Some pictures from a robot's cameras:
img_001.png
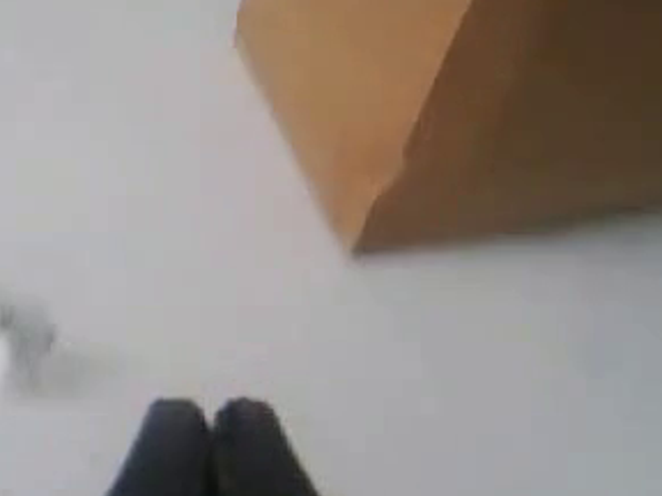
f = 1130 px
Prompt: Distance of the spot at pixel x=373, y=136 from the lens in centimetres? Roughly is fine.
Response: 41cm

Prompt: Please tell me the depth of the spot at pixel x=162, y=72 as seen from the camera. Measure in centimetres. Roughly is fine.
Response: 49cm

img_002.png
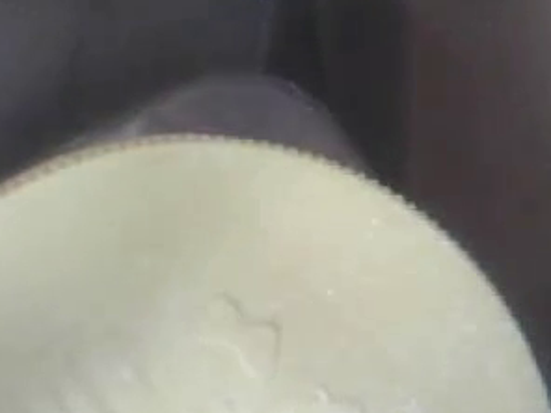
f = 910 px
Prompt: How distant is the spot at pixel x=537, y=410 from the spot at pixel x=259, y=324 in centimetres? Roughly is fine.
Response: 3cm

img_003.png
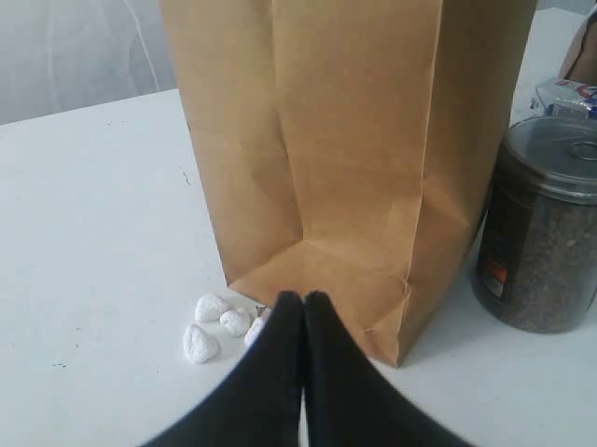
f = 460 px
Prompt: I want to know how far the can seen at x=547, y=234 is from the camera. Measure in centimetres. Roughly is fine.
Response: 25cm

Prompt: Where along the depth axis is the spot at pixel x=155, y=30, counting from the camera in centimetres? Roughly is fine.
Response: 71cm

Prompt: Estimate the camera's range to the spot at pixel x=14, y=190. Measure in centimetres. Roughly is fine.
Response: 48cm

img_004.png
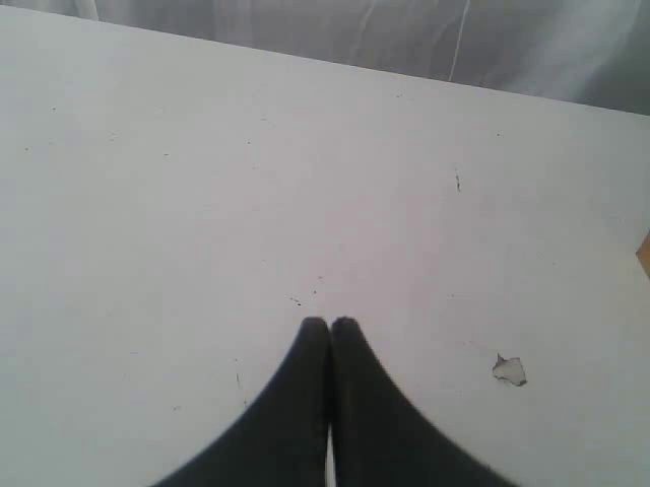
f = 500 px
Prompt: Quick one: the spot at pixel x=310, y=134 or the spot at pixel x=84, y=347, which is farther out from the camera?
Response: the spot at pixel x=310, y=134

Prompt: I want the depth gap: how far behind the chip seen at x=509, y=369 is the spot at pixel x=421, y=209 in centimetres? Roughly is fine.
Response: 13cm

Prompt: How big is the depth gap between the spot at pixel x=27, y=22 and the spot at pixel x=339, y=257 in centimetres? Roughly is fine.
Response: 30cm

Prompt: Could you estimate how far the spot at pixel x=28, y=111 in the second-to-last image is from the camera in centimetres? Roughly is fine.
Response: 70cm

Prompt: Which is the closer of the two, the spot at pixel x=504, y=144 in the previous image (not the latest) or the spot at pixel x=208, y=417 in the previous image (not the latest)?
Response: the spot at pixel x=208, y=417 in the previous image (not the latest)

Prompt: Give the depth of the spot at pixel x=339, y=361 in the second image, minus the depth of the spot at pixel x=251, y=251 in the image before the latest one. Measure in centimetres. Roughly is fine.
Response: -18cm

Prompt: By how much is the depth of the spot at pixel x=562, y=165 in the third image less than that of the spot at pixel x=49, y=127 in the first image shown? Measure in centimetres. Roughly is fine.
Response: 21cm

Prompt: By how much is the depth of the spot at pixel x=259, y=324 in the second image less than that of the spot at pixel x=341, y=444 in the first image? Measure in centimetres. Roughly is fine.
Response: 29cm

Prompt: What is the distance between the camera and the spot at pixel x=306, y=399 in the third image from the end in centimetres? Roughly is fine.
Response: 10cm

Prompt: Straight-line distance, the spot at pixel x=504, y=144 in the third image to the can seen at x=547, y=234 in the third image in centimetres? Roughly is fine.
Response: 5cm

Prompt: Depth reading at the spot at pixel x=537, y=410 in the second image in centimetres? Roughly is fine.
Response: 11cm

